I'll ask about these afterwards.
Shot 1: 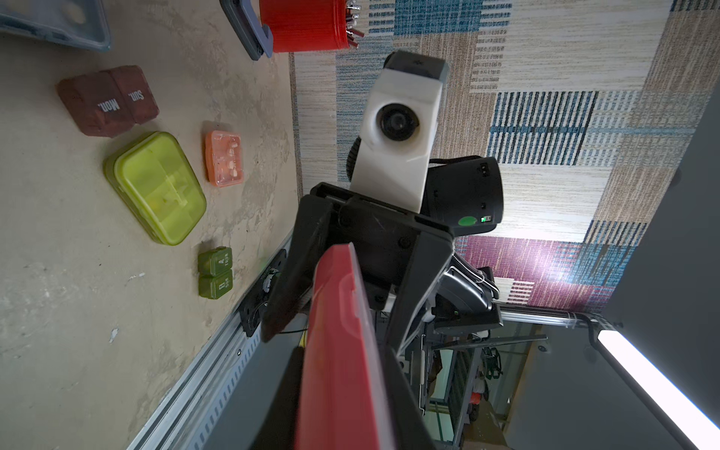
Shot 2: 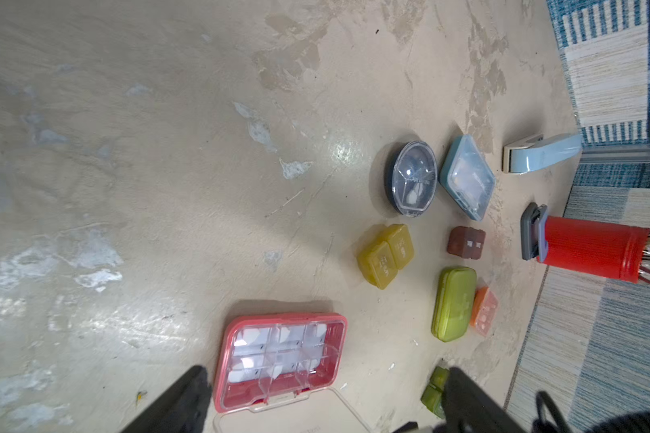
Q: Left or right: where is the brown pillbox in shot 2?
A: right
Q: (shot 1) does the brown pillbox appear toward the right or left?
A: left
